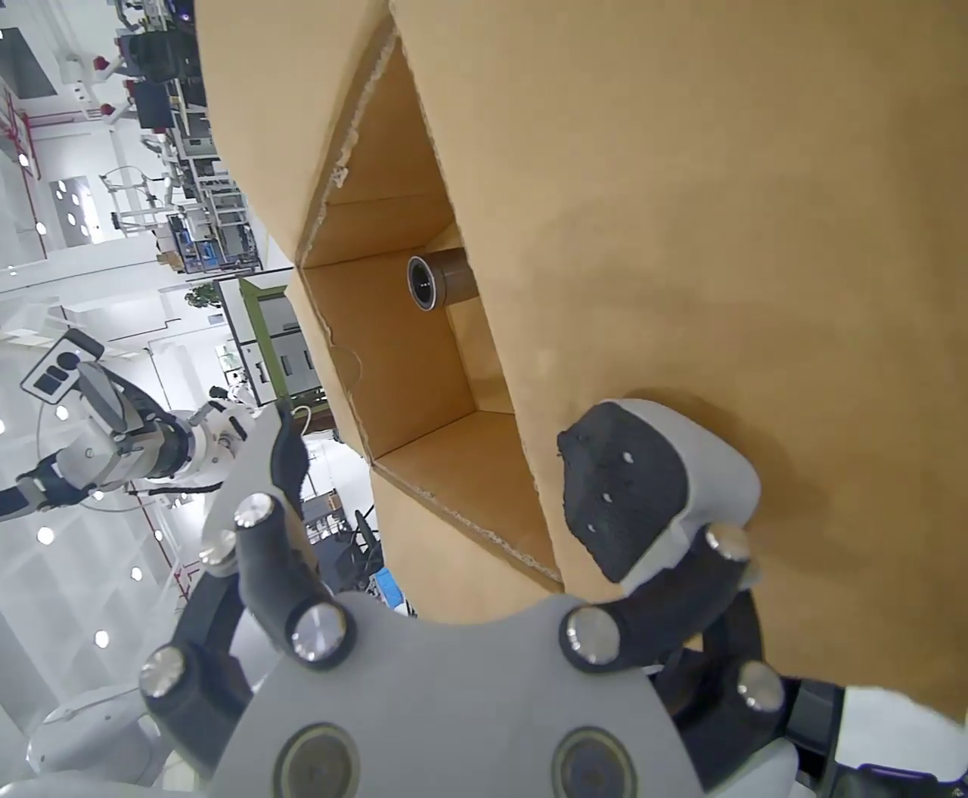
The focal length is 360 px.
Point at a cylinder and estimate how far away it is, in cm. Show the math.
Pixel: (436, 279)
Edge pixels: (433, 252), (448, 305)
Apparent size = sqrt((448 - 433)^2 + (305 - 252)^2) = 55 px
Physical size: about 4.8 cm
Distance = focal length * physical size / apparent size = 360 * 4.8 / 55 = 31.4 cm
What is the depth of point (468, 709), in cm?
4.8
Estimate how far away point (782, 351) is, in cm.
7.4
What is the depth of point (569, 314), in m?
0.107
